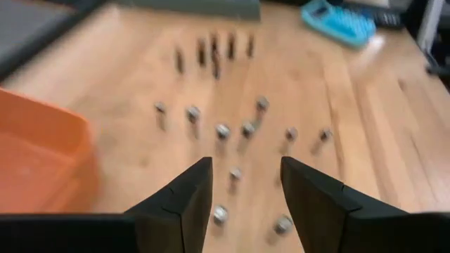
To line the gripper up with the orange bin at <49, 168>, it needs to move 21 centimeters to the left.
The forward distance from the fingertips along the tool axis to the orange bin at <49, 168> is 12 centimeters.
